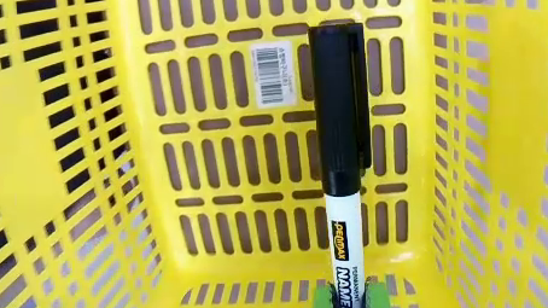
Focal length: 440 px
Quick check: is the barcode sticker less than 10 millimeters wide? Reply YES or NO.
NO.
To land on the black cap at <338, 52>, should the basket at <134, 240> move up or down on screen?
Up.
Please state whether the barcode sticker is down or up from the basket at <134, 240> in the image frame.
Up.
